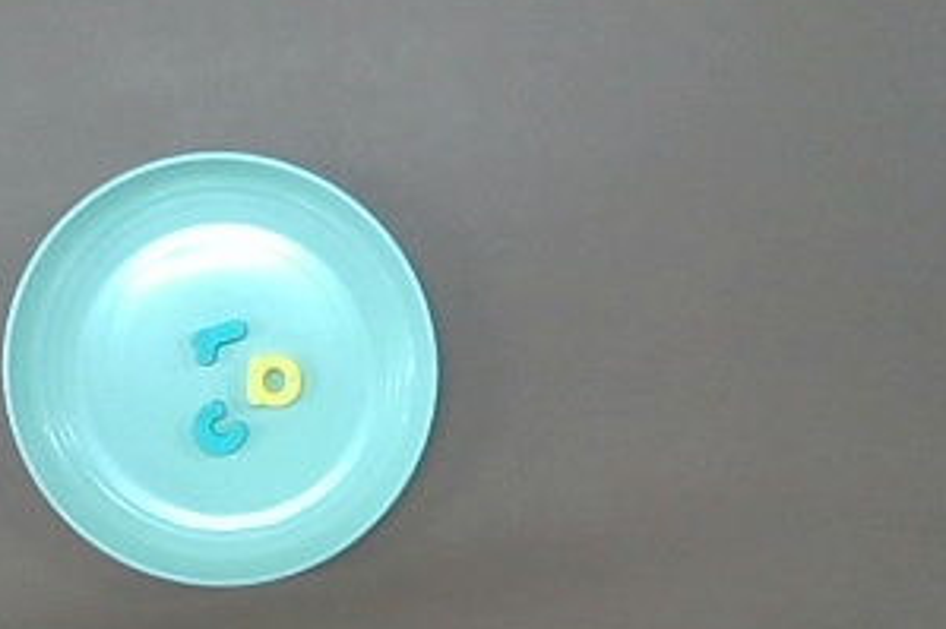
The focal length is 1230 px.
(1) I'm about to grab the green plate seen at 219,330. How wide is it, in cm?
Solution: 19.7 cm
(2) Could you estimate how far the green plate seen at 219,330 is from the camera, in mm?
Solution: 571 mm
